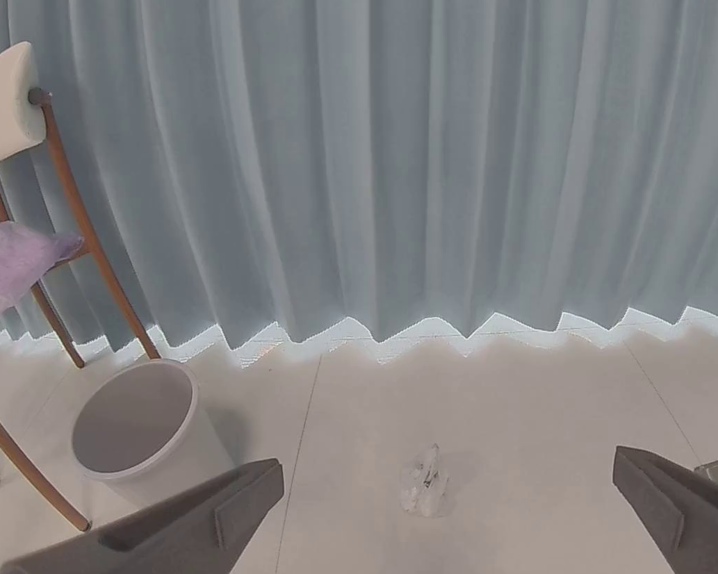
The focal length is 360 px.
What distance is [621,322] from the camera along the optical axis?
2.667 feet

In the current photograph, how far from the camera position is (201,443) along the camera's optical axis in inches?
20.18

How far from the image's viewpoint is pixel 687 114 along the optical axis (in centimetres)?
48.9

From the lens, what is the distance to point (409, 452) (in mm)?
645

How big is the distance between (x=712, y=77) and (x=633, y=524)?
0.882 m

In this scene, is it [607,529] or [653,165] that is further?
[653,165]

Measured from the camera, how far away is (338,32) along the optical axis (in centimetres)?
56.0

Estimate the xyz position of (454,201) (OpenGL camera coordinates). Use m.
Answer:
(0.193, 0.179, -0.717)

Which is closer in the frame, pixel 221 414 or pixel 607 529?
pixel 607 529

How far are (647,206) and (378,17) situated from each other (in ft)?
2.163

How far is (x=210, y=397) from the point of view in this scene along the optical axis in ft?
2.773

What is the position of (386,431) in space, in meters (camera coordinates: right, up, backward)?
(0.047, -0.287, -0.694)

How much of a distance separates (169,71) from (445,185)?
0.596 m

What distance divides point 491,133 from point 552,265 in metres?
0.331

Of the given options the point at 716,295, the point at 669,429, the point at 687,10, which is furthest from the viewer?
the point at 716,295

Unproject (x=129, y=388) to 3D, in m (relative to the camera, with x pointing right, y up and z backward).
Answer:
(-0.411, -0.171, -0.593)

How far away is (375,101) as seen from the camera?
0.603 meters

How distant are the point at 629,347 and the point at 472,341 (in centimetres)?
41.6

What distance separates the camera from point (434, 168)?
2.350ft

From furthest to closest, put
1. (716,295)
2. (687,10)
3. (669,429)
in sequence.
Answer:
(716,295)
(669,429)
(687,10)

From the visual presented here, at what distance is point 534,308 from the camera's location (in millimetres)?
804

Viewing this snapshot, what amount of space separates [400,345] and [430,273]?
201mm
